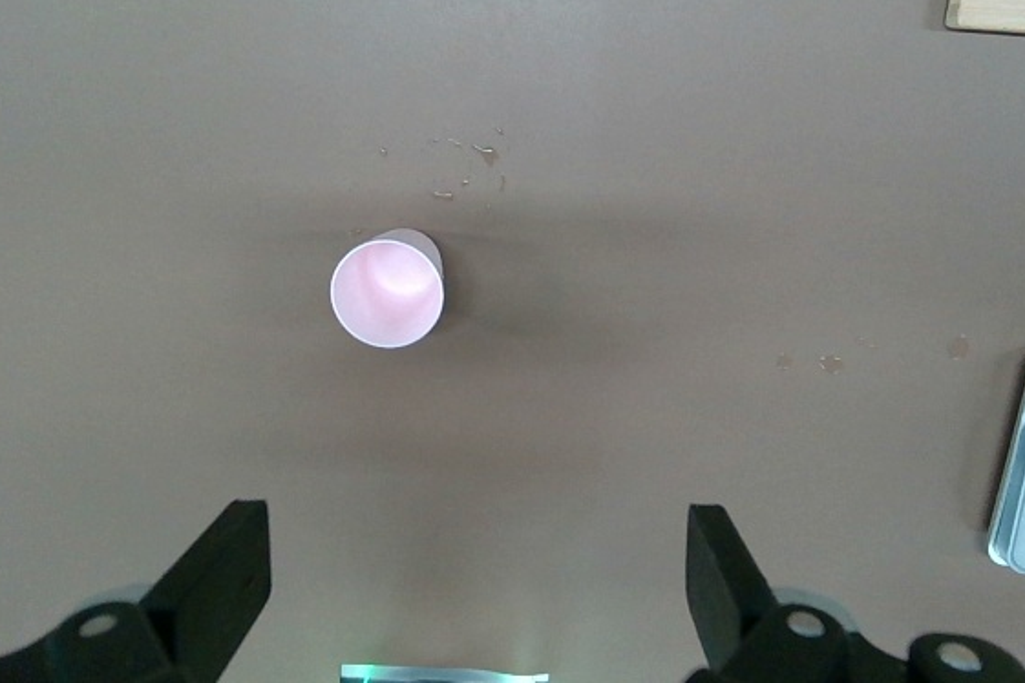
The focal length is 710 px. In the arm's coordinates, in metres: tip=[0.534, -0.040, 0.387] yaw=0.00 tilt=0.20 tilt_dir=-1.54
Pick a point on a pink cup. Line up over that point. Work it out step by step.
Pink cup: pixel (388, 282)
Spot straight below the gripper: (508, 187)
Offset right in the picture ≈ -0.096 m
Offset up in the picture ≈ -0.071 m
Picture right, in the arm's axes = (cos(yaw), sin(yaw)) = (cos(0.00), sin(0.00)) = (1.000, 0.000)
Picture up, in the arm's axes = (-sin(yaw), cos(yaw)) = (0.000, 1.000)
Move = offset right × picture right + offset up × picture up = -0.096 × (1.000, 0.000) + (-0.071) × (0.000, 1.000) = (-0.096, -0.071) m
New position = tip + move = (0.534, -0.040) + (-0.096, -0.071) = (0.438, -0.111) m
Distance to move = √((-0.096)² + (-0.071)²) = 0.119 m
Lined up before moving (within 0.02 m)? 0.119 ≥ 0.02, so no
